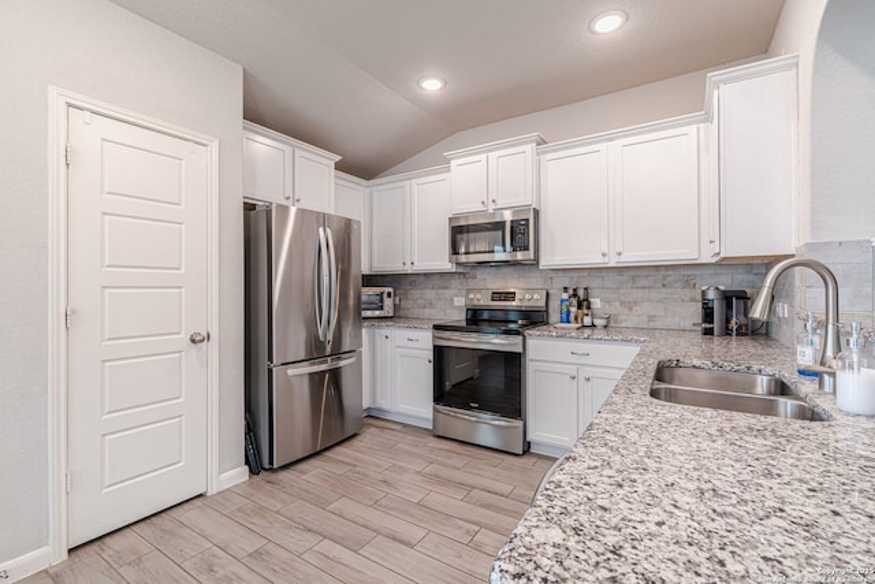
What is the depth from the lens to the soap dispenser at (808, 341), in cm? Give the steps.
Opposite edges: (811, 312), (805, 377)
Real span parallel to the image plane ~ 22.8 cm
Apparent span = sqrt((811 - 805)**2 + (377 - 312)**2) = 65 px
Focal length ~ 400 px
Distance from the camera = focal length * real span / apparent span = 400 * 22.8 / 65 = 140.3 cm
